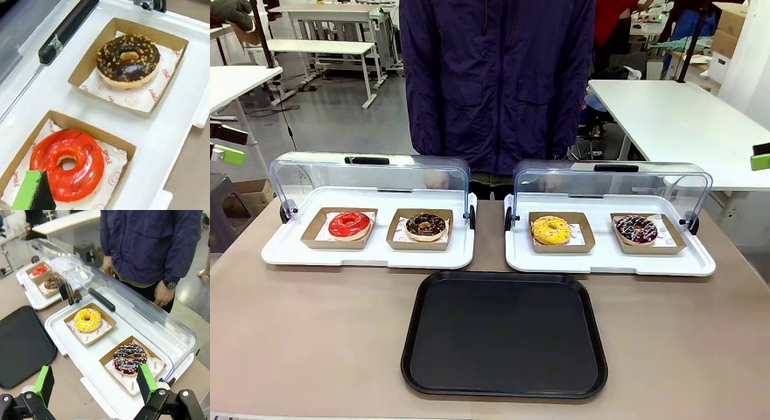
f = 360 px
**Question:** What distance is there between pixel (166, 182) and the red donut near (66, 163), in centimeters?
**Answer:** 12.7cm

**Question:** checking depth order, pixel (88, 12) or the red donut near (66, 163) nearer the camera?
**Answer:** Pixel (88, 12)

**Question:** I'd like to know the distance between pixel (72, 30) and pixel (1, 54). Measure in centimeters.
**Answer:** 7.2cm

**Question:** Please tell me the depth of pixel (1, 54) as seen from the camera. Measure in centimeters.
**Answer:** 32.7cm

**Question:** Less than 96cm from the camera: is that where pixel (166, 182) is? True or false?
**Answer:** True

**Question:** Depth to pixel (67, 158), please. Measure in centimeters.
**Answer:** 43.7cm

